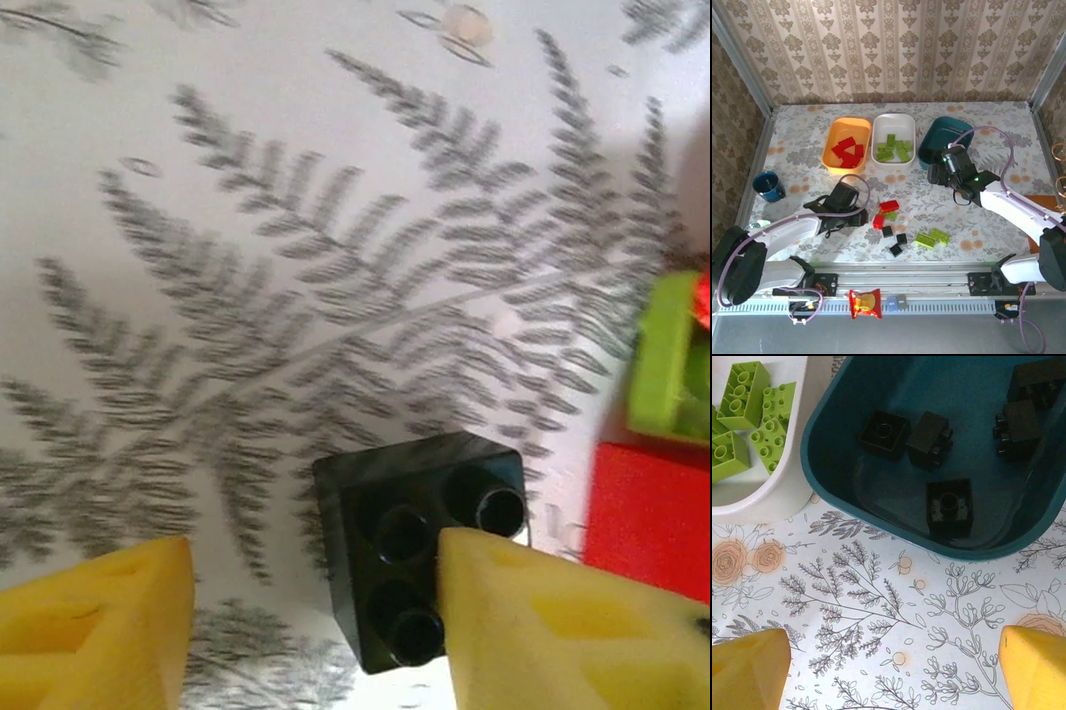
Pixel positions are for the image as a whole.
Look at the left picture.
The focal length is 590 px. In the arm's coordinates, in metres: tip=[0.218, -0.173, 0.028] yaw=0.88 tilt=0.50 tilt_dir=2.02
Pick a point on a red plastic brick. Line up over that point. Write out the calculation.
Red plastic brick: pixel (678, 520)
Spot straight below the gripper: (294, 532)
Error right in the image ≈ 0.061 m
Error up in the image ≈ 0.005 m
Image right, in the arm's axes = (cos(yaw), sin(yaw)) = (cos(0.88), sin(0.88)) = (0.637, 0.771)
Image up, in the arm's axes = (-sin(yaw), cos(yaw)) = (-0.771, 0.637)
Move = error right × image right + error up × image up = 0.061 × (0.637, 0.771) + 0.005 × (-0.771, 0.637) = (0.035, 0.050) m
Target = tip + move = (0.218, -0.173) + (0.035, 0.050) = (0.253, -0.123) m
Length of the move = √(0.035² + 0.050²) = 0.061 m
Lined up already (within 0.02 m)? 0.061 ≥ 0.02, so no
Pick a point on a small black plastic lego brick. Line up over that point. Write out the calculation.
Small black plastic lego brick: pixel (413, 513)
Spot straight below the gripper: (294, 532)
Error right in the image ≈ 0.016 m
Error up in the image ≈ 0.008 m
Image right, in the arm's axes = (cos(yaw), sin(yaw)) = (cos(0.88), sin(0.88)) = (0.637, 0.771)
Image up, in the arm's axes = (-sin(yaw), cos(yaw)) = (-0.771, 0.637)
Move = error right × image right + error up × image up = 0.016 × (0.637, 0.771) + 0.008 × (-0.771, 0.637) = (0.004, 0.017) m
Target = tip + move = (0.218, -0.173) + (0.004, 0.017) = (0.222, -0.156) m
Length of the move = √(0.004² + 0.017²) = 0.017 m
Lined up already (within 0.02 m)? 0.017 < 0.02, so yes
